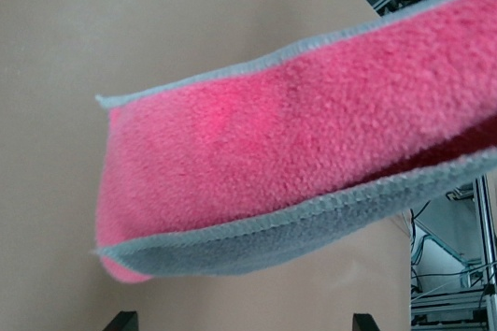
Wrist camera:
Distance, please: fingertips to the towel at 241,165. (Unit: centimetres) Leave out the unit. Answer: 8.0
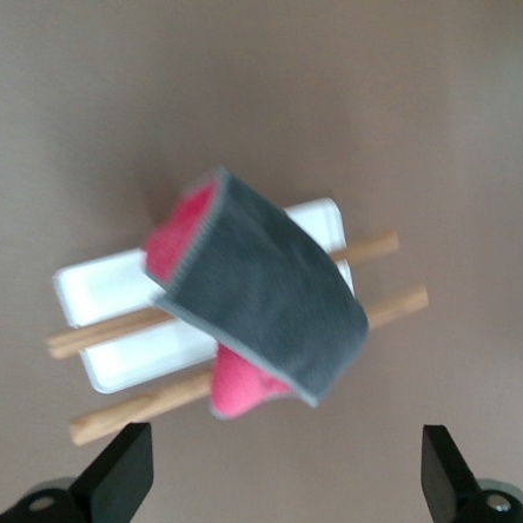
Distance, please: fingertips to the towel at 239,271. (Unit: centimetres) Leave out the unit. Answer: 9.5
